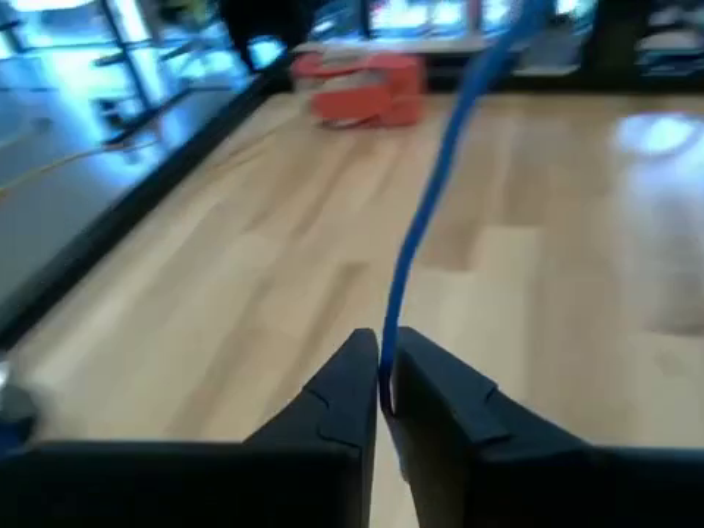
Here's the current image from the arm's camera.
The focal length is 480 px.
The point at (550, 405) lies at roughly 24 cm from the camera.
From where the picture was taken, the point at (638, 207) is about 34 cm away.
The estimated distance from the point at (426, 483) to the point at (568, 176) is 36 cm.
In camera coordinates, the point at (88, 414) has a depth of 26 cm.
